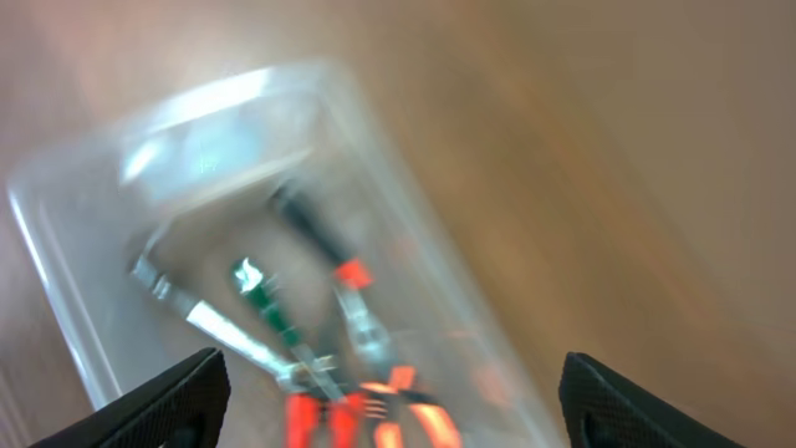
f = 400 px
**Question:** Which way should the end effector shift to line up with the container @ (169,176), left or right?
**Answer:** left

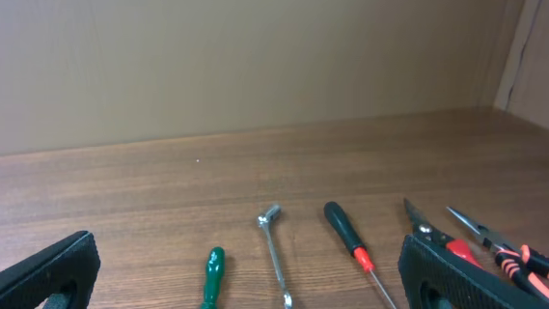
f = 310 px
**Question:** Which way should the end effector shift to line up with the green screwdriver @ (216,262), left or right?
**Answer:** left

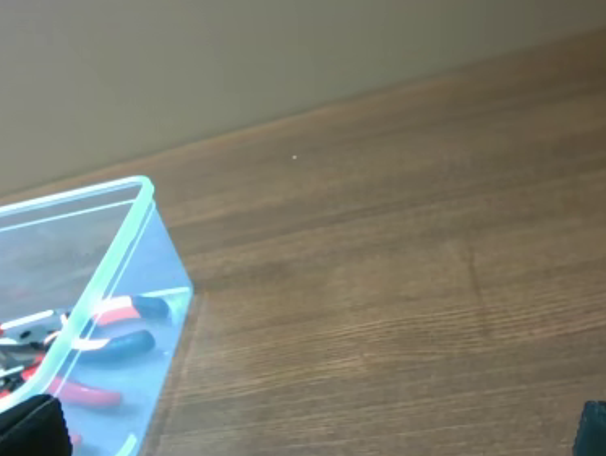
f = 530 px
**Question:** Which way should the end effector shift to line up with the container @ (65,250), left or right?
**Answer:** left

